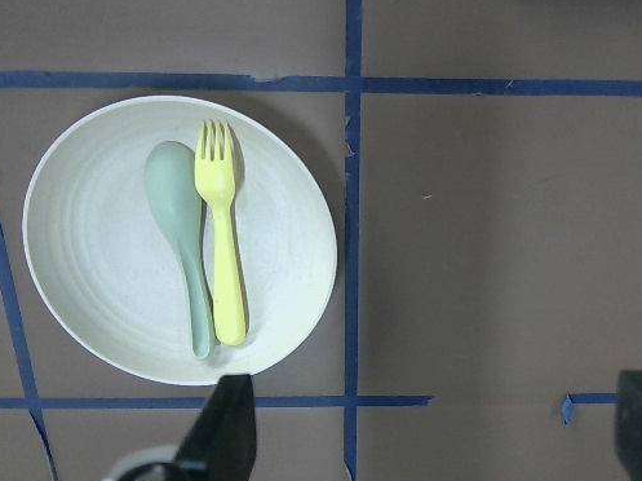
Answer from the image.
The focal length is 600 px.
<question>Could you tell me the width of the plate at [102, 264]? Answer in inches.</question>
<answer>7.9 in.</answer>
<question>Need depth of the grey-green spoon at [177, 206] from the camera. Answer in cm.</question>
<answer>39.1 cm.</answer>
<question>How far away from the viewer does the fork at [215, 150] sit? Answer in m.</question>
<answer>0.381 m.</answer>
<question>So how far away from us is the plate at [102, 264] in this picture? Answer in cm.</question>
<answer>41.4 cm.</answer>
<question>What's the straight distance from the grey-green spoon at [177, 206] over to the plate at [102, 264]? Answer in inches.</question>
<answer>2.9 in.</answer>
